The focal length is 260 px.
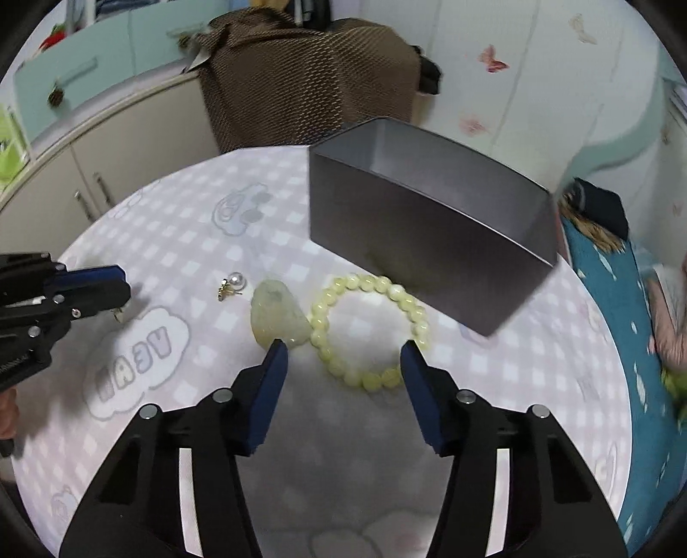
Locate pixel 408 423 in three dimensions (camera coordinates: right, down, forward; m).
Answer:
(0.032, 0.071, 0.115)

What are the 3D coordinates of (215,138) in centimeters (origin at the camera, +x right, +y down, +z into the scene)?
(-43.5, -47.9, 73.3)

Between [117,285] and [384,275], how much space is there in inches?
6.42

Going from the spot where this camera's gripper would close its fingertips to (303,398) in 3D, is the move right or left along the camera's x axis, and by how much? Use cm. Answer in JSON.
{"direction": "left", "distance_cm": 2.0}

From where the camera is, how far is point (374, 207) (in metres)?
0.132

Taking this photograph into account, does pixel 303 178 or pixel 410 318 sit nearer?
pixel 410 318

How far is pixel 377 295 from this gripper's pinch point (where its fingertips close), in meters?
0.046

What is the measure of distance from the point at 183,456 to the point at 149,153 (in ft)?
2.587

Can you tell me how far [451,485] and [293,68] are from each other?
2.167 feet

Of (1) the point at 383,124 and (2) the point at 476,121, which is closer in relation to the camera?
(1) the point at 383,124

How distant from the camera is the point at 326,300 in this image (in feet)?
0.500

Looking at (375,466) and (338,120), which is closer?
(375,466)

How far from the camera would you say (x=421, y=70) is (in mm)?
717

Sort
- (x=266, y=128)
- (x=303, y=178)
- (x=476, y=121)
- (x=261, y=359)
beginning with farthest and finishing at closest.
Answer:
(x=476, y=121)
(x=266, y=128)
(x=303, y=178)
(x=261, y=359)

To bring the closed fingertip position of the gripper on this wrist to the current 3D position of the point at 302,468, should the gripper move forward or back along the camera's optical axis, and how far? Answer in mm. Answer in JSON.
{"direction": "back", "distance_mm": 31}

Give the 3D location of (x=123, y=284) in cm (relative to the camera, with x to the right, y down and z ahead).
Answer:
(-12.7, 0.3, 11.4)

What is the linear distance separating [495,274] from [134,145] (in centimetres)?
82.1

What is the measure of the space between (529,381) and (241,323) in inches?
7.08

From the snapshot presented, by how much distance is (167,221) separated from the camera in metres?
0.191

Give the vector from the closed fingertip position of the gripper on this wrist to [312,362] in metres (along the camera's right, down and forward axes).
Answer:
(-0.017, 0.006, 0.002)

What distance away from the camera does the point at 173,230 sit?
0.605ft

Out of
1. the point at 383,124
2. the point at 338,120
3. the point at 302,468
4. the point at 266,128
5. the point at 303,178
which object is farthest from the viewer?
the point at 266,128

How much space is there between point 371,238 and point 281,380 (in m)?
0.091

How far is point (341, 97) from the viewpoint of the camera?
1.546 feet

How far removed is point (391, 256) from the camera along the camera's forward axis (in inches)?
5.86

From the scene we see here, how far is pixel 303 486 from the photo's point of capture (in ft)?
0.303

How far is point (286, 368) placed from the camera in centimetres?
10.9
